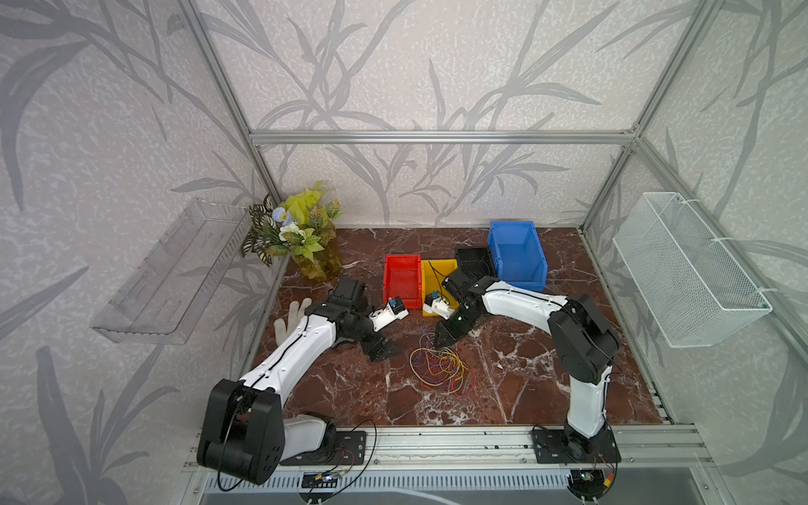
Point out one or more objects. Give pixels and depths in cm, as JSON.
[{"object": "artificial plant in vase", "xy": [299, 227], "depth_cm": 91.5}]
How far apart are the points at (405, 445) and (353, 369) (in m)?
0.241
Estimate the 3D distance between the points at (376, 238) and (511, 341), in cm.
61.6
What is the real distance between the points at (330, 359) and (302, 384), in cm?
9.3
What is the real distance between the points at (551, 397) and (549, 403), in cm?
1.8
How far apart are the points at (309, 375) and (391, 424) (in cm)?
27.0
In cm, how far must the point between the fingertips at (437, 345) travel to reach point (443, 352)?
3.0
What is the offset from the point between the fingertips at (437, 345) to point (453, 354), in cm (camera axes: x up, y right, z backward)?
-2.2, 4.6, 1.2
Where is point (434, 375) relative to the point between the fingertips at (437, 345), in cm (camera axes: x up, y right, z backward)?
-7.9, -0.8, 1.8
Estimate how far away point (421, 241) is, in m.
1.191
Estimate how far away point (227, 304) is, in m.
0.893
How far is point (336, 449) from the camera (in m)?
0.741
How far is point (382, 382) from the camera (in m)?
0.856
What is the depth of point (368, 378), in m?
0.862
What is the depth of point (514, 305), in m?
0.610
